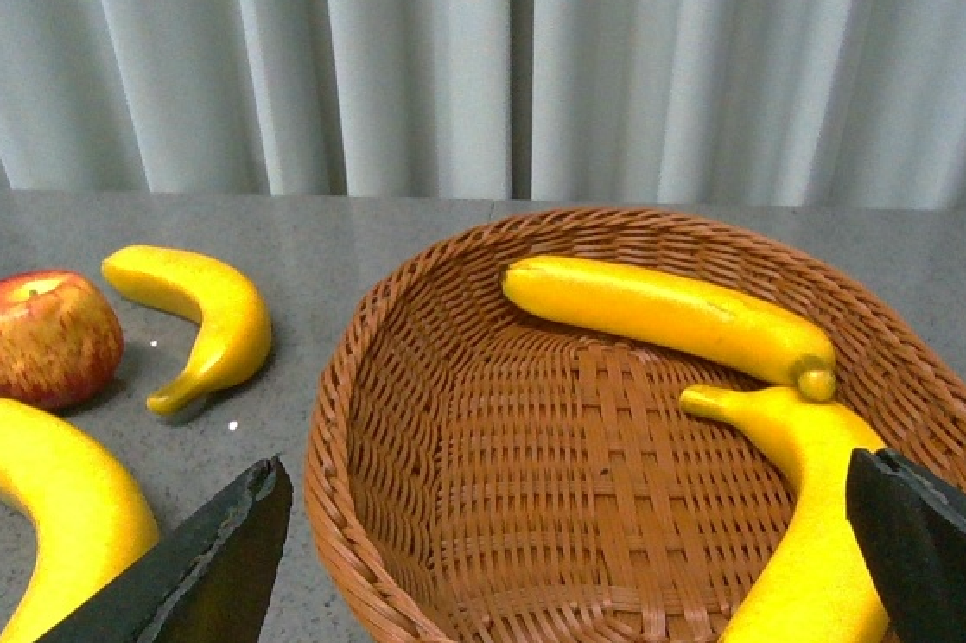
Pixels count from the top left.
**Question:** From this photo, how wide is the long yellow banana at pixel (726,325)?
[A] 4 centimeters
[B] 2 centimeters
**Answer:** [A] 4 centimeters

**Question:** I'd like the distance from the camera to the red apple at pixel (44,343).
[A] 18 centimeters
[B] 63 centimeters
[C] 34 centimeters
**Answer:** [C] 34 centimeters

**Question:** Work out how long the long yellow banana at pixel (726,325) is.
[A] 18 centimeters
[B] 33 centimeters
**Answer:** [A] 18 centimeters

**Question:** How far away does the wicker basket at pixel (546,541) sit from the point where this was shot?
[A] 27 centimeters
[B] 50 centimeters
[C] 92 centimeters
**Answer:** [A] 27 centimeters

